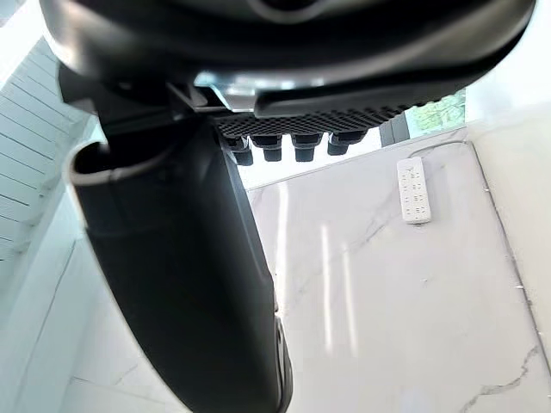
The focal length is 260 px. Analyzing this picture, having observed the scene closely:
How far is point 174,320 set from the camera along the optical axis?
5.7cm

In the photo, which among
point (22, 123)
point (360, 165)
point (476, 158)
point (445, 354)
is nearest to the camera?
point (445, 354)

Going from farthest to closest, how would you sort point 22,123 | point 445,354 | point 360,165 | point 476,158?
point 22,123, point 360,165, point 476,158, point 445,354

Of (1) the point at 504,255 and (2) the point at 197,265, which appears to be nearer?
(2) the point at 197,265

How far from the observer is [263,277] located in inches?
3.01

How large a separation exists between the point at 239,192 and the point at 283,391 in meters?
0.066

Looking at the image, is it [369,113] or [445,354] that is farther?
[445,354]

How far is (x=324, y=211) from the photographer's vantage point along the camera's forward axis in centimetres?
95.3

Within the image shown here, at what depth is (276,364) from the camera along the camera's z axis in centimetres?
7.7

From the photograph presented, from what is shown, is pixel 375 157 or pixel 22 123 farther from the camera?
pixel 22 123

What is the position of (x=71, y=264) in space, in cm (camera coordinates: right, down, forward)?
(-101.8, 26.5, 126.3)

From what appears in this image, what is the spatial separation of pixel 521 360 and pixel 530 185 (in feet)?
1.271

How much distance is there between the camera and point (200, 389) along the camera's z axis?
6.5cm

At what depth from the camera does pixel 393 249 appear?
0.774 meters

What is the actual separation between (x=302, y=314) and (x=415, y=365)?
0.324 m

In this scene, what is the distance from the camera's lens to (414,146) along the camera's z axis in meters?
0.885

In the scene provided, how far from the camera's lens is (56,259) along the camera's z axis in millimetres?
1216

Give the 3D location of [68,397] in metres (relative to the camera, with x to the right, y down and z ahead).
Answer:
(-0.951, 0.841, 1.143)

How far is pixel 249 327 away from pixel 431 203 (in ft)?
2.773

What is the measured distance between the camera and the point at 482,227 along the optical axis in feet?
2.249

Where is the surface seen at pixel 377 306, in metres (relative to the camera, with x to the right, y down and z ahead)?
(0.269, 0.271, 0.731)

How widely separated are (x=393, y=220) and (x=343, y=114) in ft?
2.656

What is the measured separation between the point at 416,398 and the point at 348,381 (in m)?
0.161
